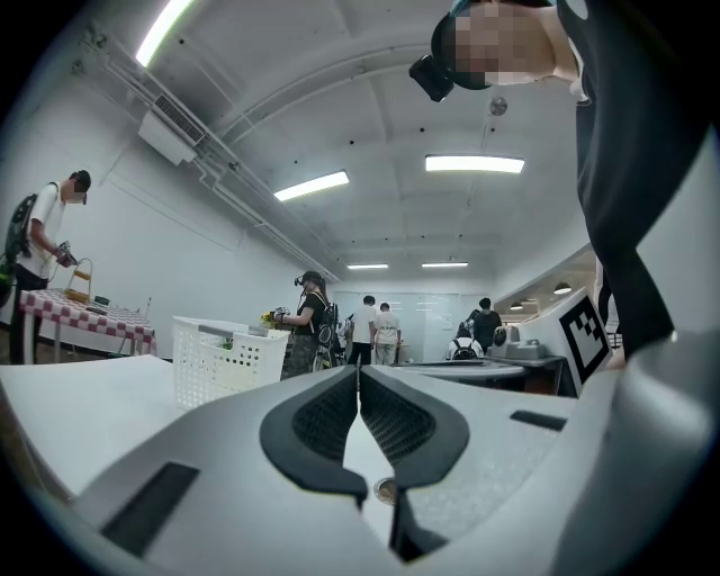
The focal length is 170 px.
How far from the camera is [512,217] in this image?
3048 millimetres

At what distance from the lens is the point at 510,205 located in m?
2.731

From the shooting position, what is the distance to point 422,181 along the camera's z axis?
2700 mm

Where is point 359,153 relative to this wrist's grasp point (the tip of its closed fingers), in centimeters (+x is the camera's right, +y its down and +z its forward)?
(-0.8, -210.3, 216.4)

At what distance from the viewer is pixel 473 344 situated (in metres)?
1.807

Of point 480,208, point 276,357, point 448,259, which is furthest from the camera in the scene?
point 448,259

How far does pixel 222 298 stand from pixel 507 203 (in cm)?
588.5

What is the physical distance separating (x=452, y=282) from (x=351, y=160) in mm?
4382

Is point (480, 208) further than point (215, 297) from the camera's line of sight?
Yes

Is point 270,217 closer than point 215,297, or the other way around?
point 215,297

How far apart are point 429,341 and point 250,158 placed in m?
6.012

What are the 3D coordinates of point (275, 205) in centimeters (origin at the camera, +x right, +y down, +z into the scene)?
(-179.4, -168.9, 321.6)

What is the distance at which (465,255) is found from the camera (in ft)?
16.190

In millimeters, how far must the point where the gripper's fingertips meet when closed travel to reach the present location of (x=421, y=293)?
5301

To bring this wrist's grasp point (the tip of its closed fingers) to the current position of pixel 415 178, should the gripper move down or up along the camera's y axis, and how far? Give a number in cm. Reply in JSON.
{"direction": "up", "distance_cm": 193.1}

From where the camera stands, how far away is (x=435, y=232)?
4.181m

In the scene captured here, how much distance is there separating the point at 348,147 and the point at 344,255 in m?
3.725

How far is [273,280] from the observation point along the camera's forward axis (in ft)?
12.308

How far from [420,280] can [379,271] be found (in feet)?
4.381

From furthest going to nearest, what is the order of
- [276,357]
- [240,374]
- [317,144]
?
[317,144] > [276,357] > [240,374]

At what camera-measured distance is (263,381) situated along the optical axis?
12.31 inches

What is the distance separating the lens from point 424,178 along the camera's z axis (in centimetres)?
261.6

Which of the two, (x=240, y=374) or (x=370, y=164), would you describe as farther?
(x=370, y=164)

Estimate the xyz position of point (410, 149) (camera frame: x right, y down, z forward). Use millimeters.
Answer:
(760, -2039, 2104)

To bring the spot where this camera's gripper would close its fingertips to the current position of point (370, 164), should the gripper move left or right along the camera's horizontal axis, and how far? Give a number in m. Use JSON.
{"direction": "right", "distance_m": 0.178}

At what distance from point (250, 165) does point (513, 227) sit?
19.601 ft

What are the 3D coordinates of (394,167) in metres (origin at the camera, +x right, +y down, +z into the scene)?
(0.579, -1.956, 2.472)
